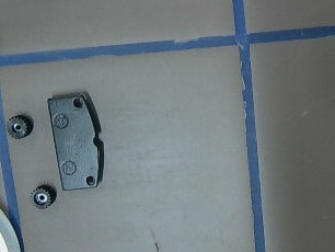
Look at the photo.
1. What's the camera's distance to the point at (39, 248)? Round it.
53 centimeters.
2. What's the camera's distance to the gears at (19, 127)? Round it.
51 centimeters.
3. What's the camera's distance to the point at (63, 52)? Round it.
50 centimeters.
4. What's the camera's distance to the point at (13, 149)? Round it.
52 centimeters.
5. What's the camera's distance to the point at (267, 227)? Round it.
49 centimeters.
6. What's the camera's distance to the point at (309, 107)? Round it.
47 centimeters.
